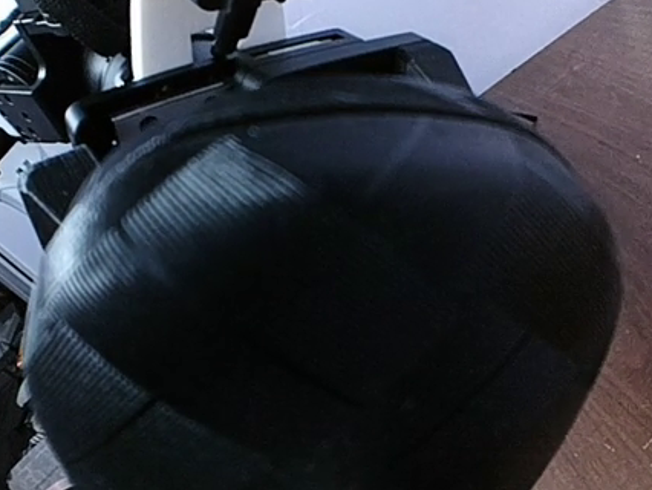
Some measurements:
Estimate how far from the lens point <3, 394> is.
approximately 3296 millimetres
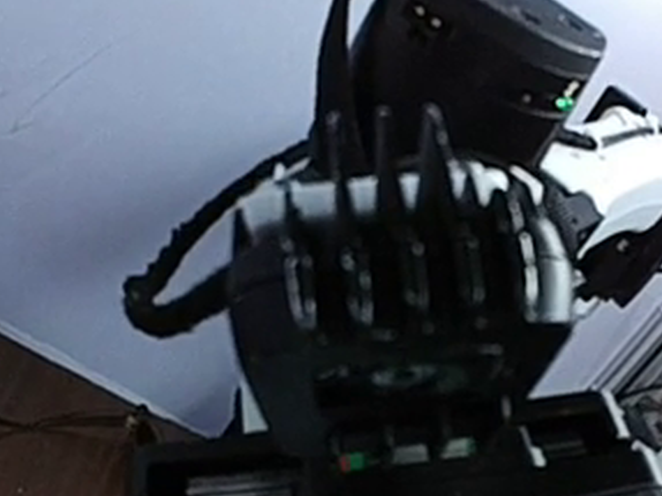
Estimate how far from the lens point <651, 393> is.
approximately 752 millimetres
